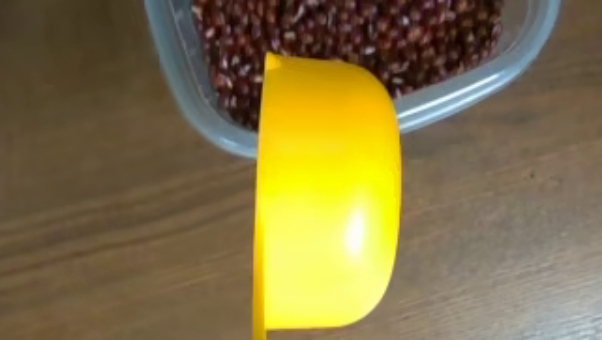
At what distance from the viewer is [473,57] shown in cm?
27.2

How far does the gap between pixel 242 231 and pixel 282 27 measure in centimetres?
10.6

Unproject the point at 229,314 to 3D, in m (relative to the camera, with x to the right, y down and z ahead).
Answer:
(-0.037, 0.075, 0.313)

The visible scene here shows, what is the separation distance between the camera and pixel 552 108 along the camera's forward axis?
0.316m

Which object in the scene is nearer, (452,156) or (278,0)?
(278,0)

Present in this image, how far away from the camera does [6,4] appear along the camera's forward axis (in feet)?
1.046

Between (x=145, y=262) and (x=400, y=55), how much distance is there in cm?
16.5

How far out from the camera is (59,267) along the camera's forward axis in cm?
31.4

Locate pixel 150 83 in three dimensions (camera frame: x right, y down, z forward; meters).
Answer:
(-0.079, -0.045, 0.317)

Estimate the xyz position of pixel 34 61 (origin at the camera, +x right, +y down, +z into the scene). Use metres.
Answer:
(-0.142, -0.058, 0.318)

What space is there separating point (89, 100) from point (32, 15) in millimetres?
55

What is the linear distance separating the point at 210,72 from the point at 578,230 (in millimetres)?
200

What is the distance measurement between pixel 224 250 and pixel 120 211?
0.058 m

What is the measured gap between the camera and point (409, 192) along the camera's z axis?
315 millimetres

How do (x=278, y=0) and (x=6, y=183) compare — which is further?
(x=6, y=183)

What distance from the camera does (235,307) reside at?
0.313 meters

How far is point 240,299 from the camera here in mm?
313

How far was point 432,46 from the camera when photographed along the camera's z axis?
0.267m

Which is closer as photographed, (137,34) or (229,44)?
(229,44)

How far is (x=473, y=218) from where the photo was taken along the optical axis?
0.314m

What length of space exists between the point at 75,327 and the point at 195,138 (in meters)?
0.118
